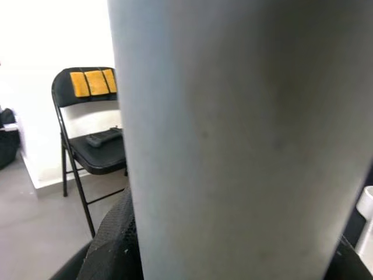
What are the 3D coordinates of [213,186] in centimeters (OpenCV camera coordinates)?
(0.6, 1.1, 5.3)

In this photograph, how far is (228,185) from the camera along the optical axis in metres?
0.05

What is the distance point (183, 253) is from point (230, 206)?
0.065 ft

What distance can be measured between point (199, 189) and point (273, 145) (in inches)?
0.75

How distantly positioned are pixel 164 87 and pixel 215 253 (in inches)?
1.70

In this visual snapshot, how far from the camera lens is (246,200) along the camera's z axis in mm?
53

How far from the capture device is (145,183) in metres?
0.06

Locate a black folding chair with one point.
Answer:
[100, 159]

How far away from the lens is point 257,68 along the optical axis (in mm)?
46

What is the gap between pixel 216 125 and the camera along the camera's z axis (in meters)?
0.05

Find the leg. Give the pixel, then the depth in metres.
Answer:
(233,140), 0.050 metres

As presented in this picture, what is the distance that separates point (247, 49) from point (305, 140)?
0.02m

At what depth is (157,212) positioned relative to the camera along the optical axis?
60 millimetres

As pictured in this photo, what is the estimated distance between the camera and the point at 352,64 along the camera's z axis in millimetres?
46

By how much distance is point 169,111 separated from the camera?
0.167ft

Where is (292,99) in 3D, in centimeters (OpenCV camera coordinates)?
(2.1, -0.7, 4.7)
